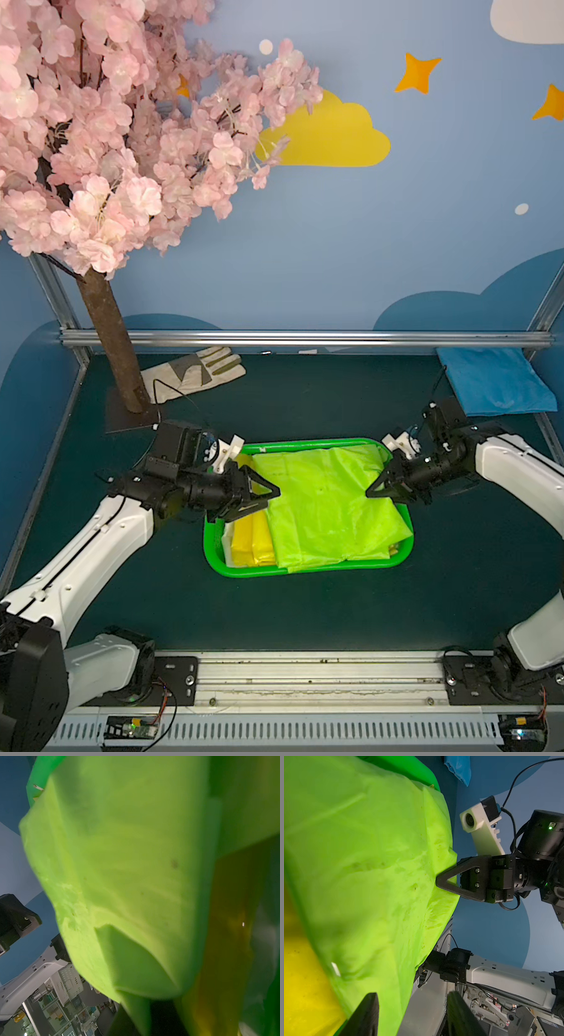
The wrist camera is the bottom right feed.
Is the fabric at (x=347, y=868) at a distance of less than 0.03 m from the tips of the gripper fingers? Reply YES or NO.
NO.
